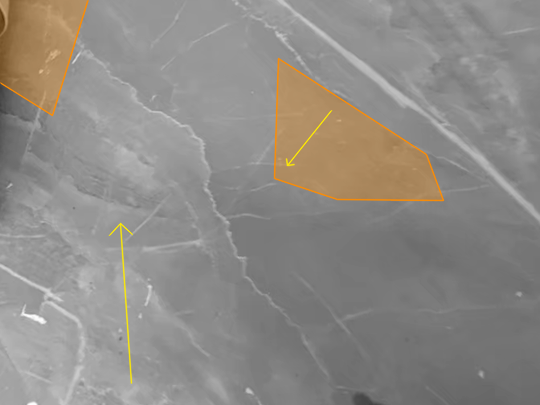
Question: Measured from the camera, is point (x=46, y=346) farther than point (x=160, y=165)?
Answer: no

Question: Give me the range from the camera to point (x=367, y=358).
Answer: In camera coordinates, point (x=367, y=358) has a depth of 251 millimeters.

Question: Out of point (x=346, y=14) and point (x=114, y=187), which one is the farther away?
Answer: Between point (x=114, y=187) and point (x=346, y=14), the one that lies farther from the camera is point (x=346, y=14).

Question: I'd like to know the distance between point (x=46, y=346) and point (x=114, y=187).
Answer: Going straight from point (x=46, y=346) to point (x=114, y=187) covers 80 millimeters.

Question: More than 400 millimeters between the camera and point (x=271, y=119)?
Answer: no

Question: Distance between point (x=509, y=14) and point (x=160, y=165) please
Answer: The segment joining point (x=509, y=14) and point (x=160, y=165) has a length of 193 millimeters.

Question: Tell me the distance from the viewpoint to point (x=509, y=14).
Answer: Point (x=509, y=14) sits 321 millimeters from the camera.

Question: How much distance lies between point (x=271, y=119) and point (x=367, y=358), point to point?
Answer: The segment joining point (x=271, y=119) and point (x=367, y=358) has a length of 112 millimeters.

